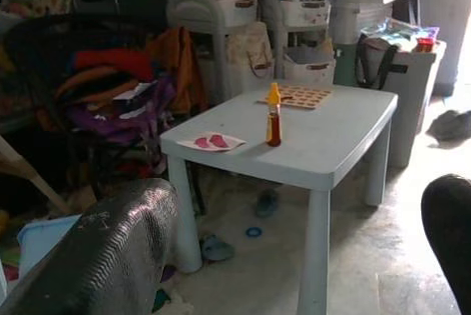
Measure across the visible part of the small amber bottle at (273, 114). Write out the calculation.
Real size ≈ 15.5 cm
Edge pixels: (273, 83), (273, 146)
Size in pixels = 146 − 83 = 63 px
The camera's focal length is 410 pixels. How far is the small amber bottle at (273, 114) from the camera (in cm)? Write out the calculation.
Depth = focal length × real size ÷ size in pixels = 410 × 15.5 ÷ 63 = 100.9 cm
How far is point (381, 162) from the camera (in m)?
1.511
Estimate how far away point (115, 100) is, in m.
1.287
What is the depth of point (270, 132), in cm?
101.7
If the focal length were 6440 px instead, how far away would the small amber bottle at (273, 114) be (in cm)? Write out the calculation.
Depth = focal length × real size ÷ size in pixels = 6440 × 15.5 ÷ 63 = 1584.4 cm
